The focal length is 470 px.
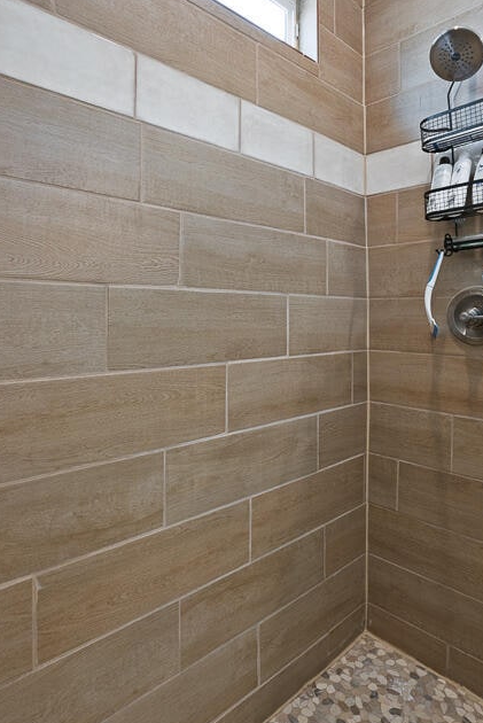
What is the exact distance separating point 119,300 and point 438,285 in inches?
39.2

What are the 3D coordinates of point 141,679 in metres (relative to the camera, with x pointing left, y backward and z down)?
(0.23, -1.10, 0.72)

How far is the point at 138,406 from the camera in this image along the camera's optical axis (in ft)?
3.49

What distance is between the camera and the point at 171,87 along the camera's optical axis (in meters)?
1.09

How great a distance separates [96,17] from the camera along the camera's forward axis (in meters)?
0.97

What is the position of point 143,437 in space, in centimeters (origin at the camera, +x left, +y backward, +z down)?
(22, -108, 17)

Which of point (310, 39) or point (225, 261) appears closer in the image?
point (225, 261)

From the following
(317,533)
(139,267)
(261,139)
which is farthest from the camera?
(317,533)

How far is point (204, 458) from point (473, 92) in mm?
1305

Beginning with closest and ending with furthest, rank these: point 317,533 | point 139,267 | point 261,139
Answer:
point 139,267 < point 261,139 < point 317,533

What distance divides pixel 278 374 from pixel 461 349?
0.58 metres

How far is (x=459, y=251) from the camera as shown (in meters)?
1.39

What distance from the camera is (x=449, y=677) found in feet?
4.90

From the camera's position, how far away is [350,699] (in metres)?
1.43

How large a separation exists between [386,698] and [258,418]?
94cm

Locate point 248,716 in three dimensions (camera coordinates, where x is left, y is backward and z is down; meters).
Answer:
(-0.02, -1.33, 0.98)

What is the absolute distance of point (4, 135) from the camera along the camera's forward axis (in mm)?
853

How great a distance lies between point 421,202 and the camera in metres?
1.48

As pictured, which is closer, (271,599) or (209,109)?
(209,109)

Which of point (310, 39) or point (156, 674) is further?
point (310, 39)

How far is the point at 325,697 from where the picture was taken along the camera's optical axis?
1.45 metres

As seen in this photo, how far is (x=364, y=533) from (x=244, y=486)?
2.17 feet

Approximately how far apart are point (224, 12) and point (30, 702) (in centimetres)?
163
